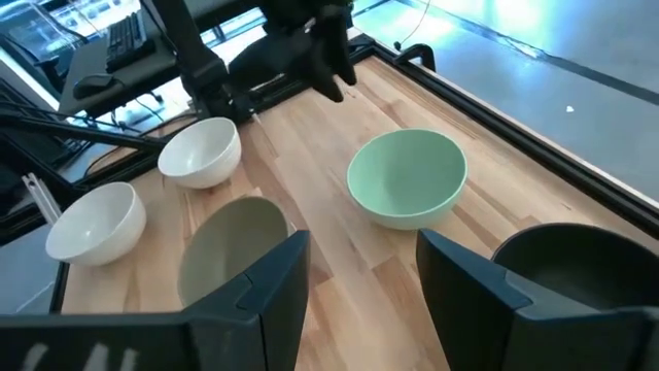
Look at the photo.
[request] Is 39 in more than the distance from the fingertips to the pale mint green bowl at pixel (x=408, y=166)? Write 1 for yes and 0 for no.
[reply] 1
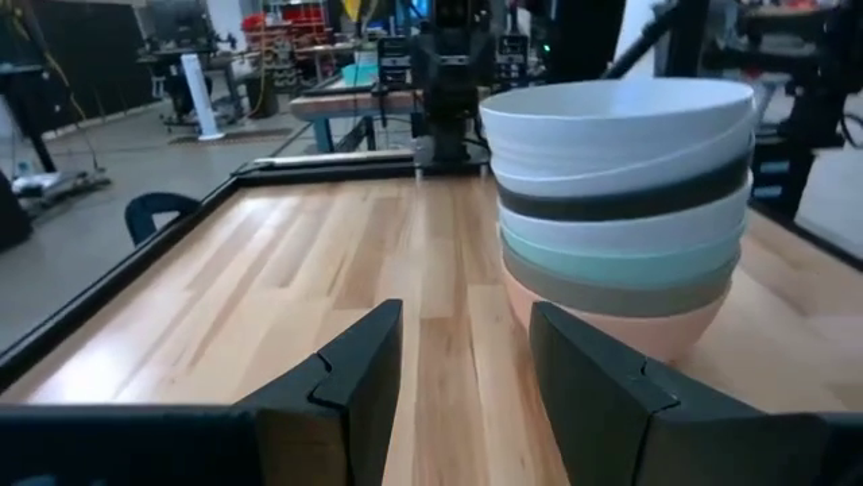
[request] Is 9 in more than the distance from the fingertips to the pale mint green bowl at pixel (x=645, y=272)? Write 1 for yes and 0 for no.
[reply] 1
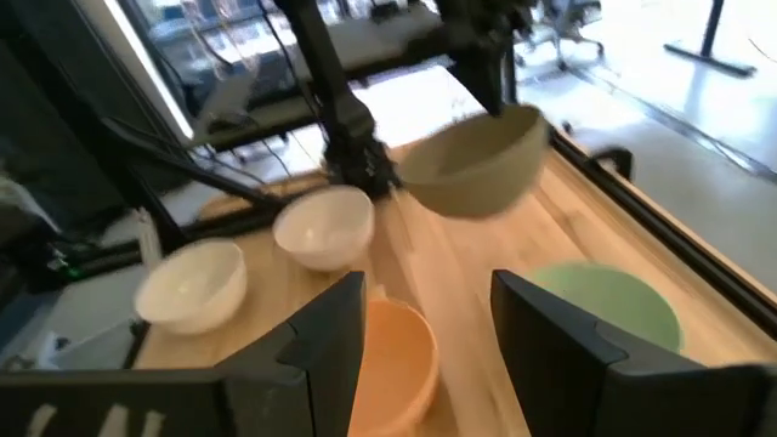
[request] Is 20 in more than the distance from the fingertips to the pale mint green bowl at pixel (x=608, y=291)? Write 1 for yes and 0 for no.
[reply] 1
